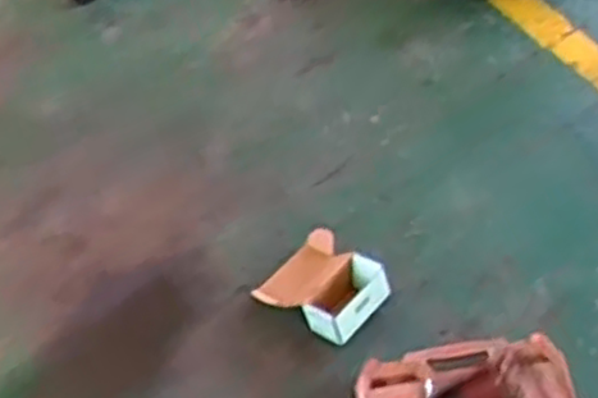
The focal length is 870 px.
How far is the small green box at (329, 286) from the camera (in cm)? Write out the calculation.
Opposite edges: (286, 261), (371, 316)
Physical span ~ 20.3 cm
Apparent span = sqrt((371 - 286)**2 + (316 - 261)**2) = 101 px
Distance = focal length * physical span / apparent span = 870 * 20.3 / 101 = 174.9 cm
